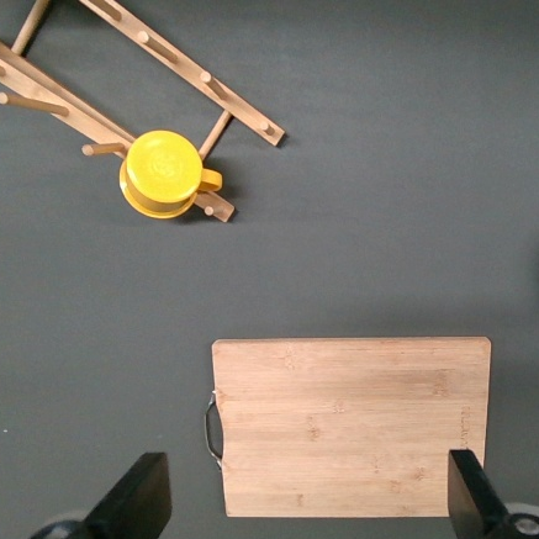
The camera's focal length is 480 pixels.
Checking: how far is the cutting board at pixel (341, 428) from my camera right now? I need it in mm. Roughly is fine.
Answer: 591 millimeters
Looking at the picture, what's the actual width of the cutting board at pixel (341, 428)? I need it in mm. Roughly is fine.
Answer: 325 millimeters
